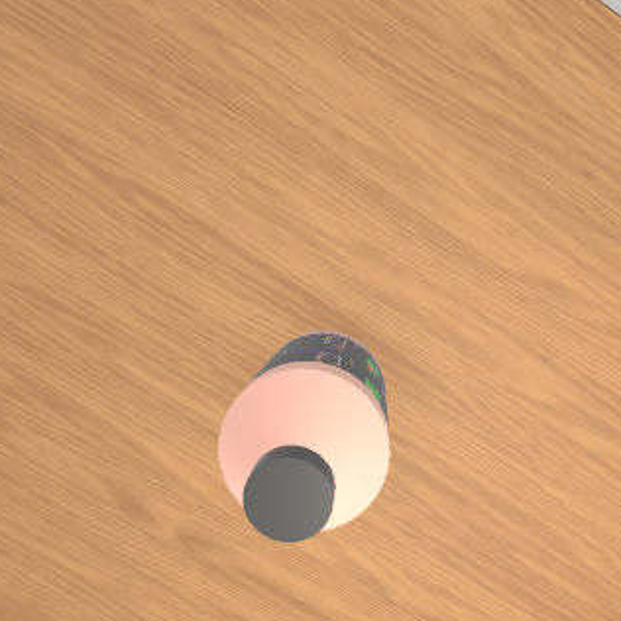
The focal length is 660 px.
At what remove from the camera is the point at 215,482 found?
0.385m

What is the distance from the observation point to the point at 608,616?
0.370 m

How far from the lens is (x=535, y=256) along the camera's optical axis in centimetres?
35.4

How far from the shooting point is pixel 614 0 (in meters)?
0.933

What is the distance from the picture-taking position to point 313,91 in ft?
1.172

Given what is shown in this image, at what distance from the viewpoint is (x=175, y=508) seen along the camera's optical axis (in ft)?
1.276

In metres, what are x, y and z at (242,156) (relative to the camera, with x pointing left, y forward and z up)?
(0.034, 0.364, 0.079)

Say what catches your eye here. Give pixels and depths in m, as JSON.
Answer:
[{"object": "bottle", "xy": [309, 437], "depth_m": 0.231}]

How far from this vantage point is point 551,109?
34.6 centimetres

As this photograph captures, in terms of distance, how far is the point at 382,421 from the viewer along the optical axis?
0.255 meters

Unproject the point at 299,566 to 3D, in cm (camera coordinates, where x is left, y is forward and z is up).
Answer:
(0.7, 38.5, -15.7)
